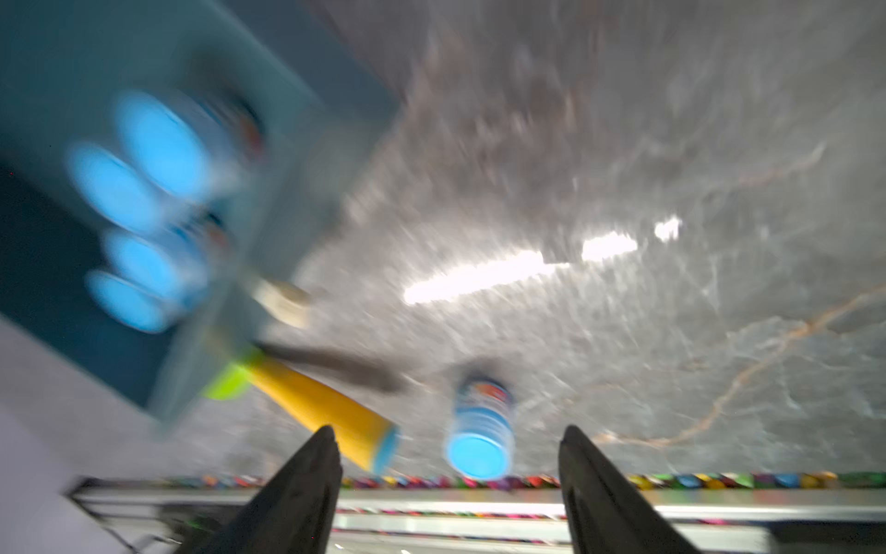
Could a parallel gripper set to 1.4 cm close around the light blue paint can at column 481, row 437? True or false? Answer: false
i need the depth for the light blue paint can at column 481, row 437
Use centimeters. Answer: Close to 15 cm.
